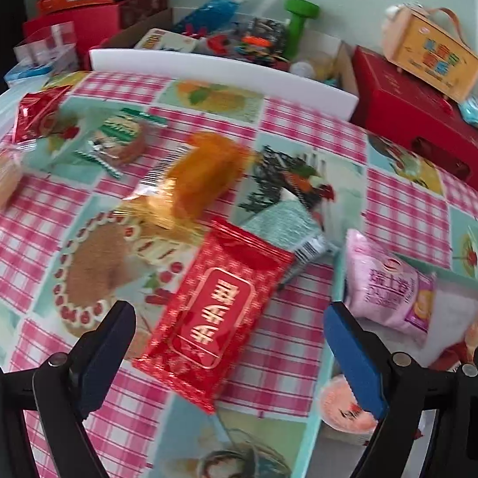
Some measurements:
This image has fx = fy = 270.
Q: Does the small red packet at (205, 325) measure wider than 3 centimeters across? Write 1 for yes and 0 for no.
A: 1
